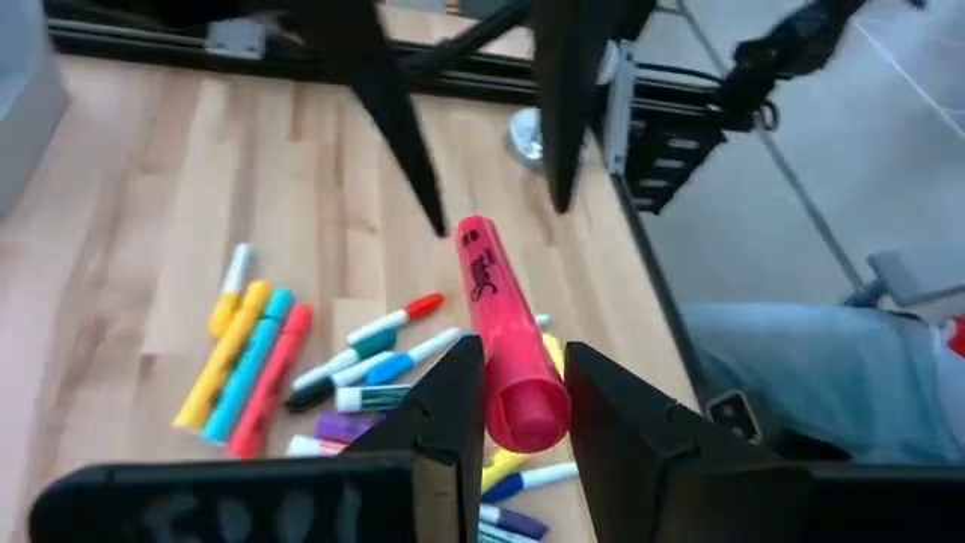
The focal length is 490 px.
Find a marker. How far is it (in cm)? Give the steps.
Position in the image: (424, 303)
Opposite edges: (350, 343), (444, 296)
Size in pixels = √((444 − 350)² + (343 − 296)²) = 105 px
Actual size ≈ 8.9 cm
Distance = focal length × actual size / size in pixels = 490 × 8.9 / 105 = 41.5 cm
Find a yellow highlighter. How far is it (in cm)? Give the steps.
Position in the image: (202, 397)
Opposite edges: (185, 428), (266, 283)
Size in pixels = √((266 − 185)² + (428 − 283)²) = 166 px
Actual size ≈ 11.7 cm
Distance = focal length × actual size / size in pixels = 490 × 11.7 / 166 = 34.5 cm
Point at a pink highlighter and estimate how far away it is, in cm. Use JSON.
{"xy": [528, 398], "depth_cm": 9.5}
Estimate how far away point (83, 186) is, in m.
0.403
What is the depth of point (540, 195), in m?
0.539
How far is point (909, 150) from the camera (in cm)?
266.3
